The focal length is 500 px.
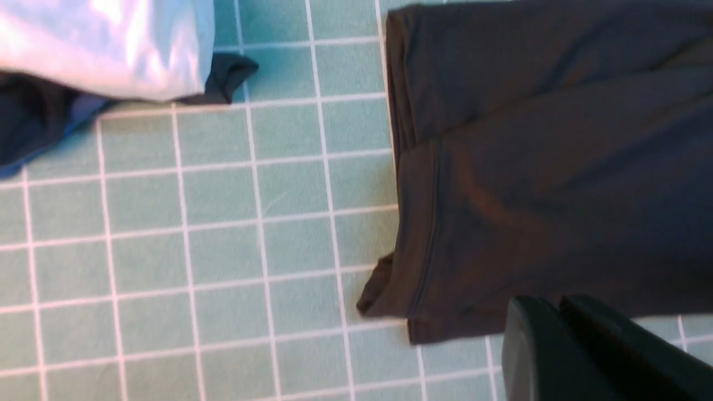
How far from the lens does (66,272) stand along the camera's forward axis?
1.047 feet

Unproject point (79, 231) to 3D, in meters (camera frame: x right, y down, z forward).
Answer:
(-0.177, 0.016, 0.321)

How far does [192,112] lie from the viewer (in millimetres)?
332

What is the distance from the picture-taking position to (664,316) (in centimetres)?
35.1

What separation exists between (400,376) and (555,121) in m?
0.193

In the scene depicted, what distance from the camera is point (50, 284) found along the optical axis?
1.043 feet

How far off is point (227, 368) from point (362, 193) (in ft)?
0.474

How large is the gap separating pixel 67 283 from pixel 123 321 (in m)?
0.042

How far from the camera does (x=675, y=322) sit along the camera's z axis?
1.184 feet

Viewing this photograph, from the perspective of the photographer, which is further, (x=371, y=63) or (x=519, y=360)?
(x=371, y=63)

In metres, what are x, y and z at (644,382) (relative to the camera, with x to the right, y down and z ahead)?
(0.047, 0.029, 0.082)

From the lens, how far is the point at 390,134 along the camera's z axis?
34.5 centimetres

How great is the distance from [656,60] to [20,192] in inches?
17.20

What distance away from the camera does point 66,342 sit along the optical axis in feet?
1.041

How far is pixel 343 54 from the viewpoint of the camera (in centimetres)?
34.4

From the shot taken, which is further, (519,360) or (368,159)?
(368,159)

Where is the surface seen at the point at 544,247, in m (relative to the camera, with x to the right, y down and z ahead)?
(0.109, 0.024, 0.295)

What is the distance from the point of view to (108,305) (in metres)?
0.321

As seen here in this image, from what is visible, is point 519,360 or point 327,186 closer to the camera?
point 519,360

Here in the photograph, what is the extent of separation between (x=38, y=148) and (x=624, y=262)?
362 millimetres

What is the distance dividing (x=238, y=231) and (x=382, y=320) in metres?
0.113
